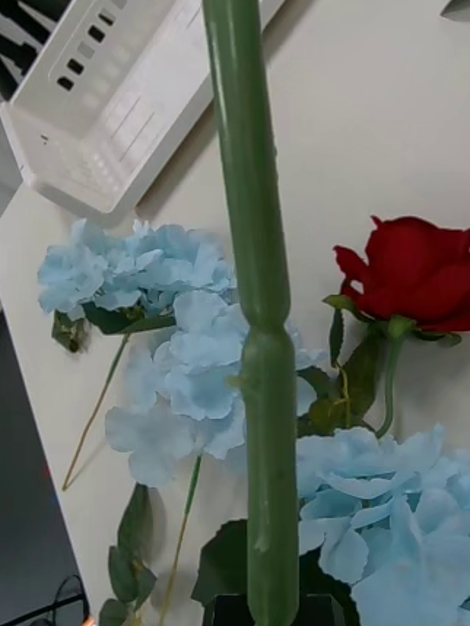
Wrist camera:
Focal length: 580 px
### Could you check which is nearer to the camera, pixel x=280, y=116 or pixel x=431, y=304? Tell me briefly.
Should be pixel x=431, y=304.

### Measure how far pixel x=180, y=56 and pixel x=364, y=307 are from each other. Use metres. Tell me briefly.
Approximately 0.530 m.

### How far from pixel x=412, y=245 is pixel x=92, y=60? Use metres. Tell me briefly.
They're about 0.628 m apart.

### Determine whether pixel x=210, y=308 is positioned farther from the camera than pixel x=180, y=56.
no

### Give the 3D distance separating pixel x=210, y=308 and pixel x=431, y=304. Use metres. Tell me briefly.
The distance is about 0.152 m.

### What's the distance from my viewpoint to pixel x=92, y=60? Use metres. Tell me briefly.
It's about 0.778 m away.

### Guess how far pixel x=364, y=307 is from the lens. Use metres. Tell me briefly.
Around 0.325 m.

